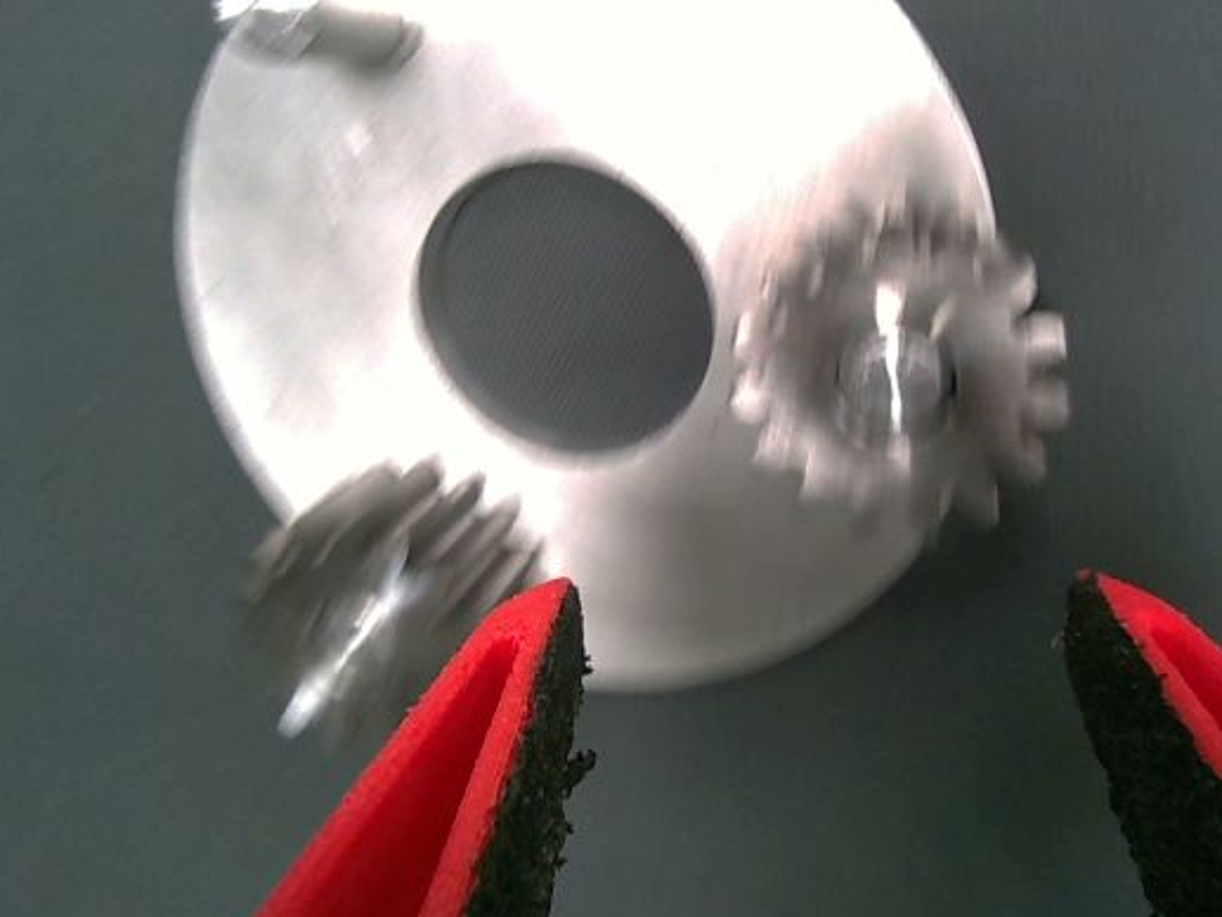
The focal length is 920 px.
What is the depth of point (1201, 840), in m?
0.068
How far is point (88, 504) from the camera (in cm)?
19.1
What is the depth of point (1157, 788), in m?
0.075
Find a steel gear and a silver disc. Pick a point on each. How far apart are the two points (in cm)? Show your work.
Steel gear: at (894, 381), depth ≈ 14.2 cm
Silver disc: at (627, 15), depth ≈ 13.7 cm
Gap in the image plane ≈ 6.9 cm
Depth gap = 14.2 - 13.7 = 0.5 cm
Distance = √(gap in the image plane² + depth gap²) = √(6.9² + 0.5²) = 6.9 cm
